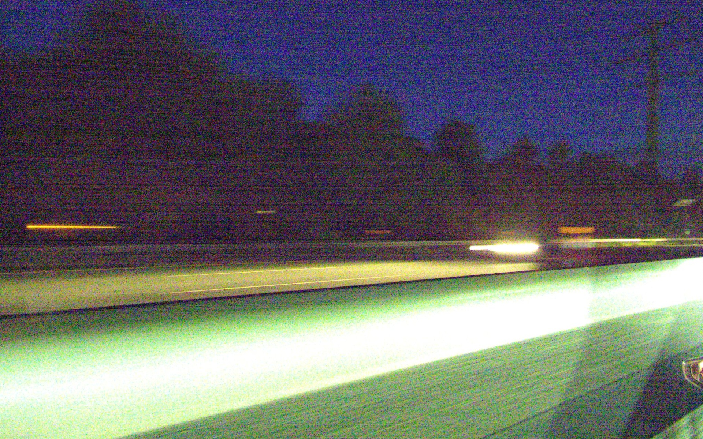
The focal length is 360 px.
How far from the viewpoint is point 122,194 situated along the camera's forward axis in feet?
69.0

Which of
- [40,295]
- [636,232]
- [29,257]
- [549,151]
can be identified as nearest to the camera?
[40,295]

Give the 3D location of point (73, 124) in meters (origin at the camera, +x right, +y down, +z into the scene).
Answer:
(-16.37, -5.47, 21.05)

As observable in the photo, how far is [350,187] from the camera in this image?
1080 inches

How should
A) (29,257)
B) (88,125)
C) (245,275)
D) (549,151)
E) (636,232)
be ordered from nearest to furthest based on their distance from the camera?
1. (245,275)
2. (29,257)
3. (88,125)
4. (636,232)
5. (549,151)

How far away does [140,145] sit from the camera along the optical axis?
74.0 feet

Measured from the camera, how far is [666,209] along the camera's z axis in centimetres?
6181

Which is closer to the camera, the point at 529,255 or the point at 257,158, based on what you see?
the point at 529,255

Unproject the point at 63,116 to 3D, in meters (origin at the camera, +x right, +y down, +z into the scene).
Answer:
(-16.88, -5.91, 20.89)

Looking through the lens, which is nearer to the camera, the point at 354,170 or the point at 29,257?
the point at 29,257

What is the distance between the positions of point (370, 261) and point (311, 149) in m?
15.6

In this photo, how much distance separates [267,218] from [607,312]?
21060 millimetres

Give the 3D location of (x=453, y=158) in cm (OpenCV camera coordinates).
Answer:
(1106, -673, 3999)

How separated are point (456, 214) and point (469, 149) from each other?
46.2ft

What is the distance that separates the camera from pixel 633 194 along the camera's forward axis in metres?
59.2

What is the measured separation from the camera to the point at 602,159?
206 feet

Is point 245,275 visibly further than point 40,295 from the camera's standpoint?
Yes

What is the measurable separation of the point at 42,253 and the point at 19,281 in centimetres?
728

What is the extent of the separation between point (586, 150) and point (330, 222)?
55.4 metres

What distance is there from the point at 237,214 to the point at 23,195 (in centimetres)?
1033

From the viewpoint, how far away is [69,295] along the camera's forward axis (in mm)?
7876

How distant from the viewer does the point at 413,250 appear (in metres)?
25.5

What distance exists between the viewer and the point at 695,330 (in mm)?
5244
